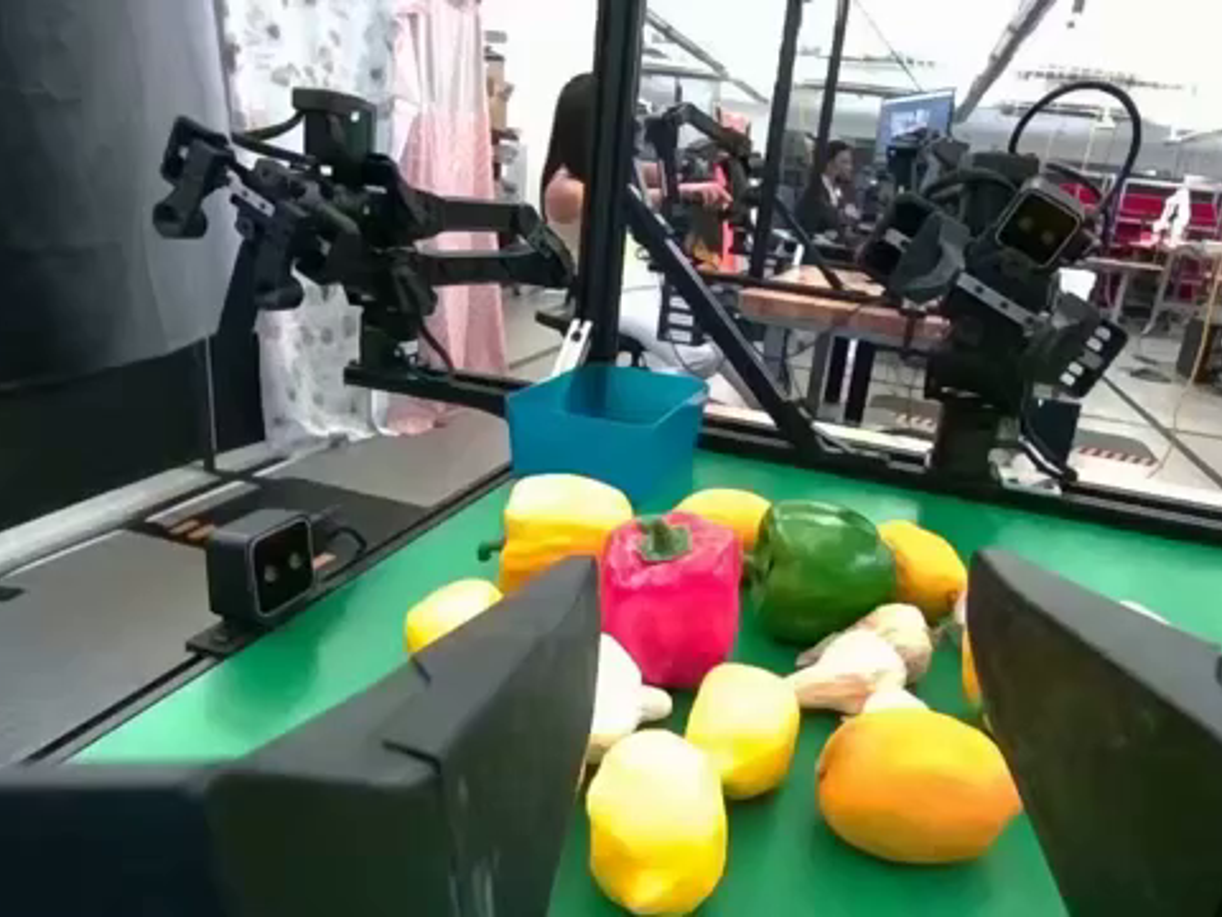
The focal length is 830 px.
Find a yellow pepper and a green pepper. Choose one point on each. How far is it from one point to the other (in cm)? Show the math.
Yellow pepper: at (566, 508), depth ≈ 45.2 cm
Green pepper: at (821, 564), depth ≈ 46.1 cm
Offset across the image ≈ 14.4 cm
Depth offset = 46.1 - 45.2 = 0.9 cm
Total distance = √(offset across the image² + depth offset²) = √(14.4² + 0.9²) = 14.4 cm
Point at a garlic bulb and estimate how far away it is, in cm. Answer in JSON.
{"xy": [859, 666], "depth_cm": 40.2}
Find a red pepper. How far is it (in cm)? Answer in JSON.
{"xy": [673, 556], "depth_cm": 40.7}
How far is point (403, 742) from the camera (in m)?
0.061
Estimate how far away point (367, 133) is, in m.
0.728
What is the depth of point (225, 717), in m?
0.359
